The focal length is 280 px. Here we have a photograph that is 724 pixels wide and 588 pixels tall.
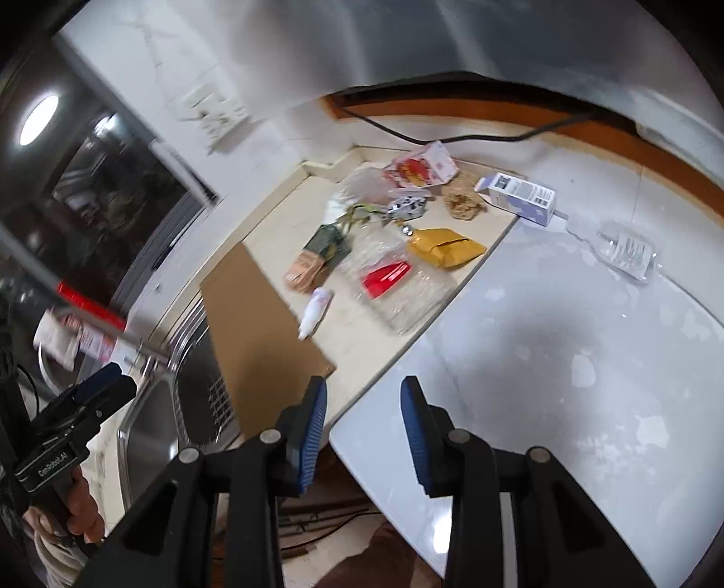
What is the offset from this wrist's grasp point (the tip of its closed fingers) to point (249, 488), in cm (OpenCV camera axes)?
(-2.9, 0.7, -7.5)

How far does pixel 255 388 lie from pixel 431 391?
0.243 m

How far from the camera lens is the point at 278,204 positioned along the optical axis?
66.1cm

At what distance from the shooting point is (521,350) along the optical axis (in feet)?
0.771

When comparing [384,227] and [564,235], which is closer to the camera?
[564,235]

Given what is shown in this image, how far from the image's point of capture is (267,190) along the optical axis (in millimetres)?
634

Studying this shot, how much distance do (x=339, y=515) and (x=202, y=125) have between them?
1.063 metres

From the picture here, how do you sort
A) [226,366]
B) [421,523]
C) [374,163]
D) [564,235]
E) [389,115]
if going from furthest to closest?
1. [374,163]
2. [226,366]
3. [389,115]
4. [564,235]
5. [421,523]

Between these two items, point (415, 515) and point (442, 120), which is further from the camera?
point (442, 120)

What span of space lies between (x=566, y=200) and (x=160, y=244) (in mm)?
915

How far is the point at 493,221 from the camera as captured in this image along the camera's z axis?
321 millimetres

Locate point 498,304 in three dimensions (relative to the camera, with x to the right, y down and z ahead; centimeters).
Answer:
(14.5, -0.8, 26.9)

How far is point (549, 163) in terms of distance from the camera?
227mm

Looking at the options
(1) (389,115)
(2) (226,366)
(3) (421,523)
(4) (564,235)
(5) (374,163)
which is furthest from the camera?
(5) (374,163)

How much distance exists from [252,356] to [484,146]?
446mm

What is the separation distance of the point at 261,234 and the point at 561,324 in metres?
0.616

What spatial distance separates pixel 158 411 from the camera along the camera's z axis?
620 mm

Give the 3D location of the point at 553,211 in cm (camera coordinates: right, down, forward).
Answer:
(24.2, -12.8, 27.3)

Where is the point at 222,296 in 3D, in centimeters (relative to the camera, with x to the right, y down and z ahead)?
(-30.0, -3.3, 54.3)

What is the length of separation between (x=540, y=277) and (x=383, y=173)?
0.894 ft

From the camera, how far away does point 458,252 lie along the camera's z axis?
29.8 cm

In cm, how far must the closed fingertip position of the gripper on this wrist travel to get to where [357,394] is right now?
17.4

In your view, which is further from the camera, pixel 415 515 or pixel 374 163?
pixel 374 163

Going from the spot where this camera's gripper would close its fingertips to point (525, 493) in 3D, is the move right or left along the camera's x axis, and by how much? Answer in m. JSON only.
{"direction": "right", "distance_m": 0.043}

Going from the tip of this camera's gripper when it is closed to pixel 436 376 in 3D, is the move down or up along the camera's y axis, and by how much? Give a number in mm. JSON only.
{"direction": "down", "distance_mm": 29}

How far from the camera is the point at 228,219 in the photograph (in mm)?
618

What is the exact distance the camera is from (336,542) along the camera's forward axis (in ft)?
2.662
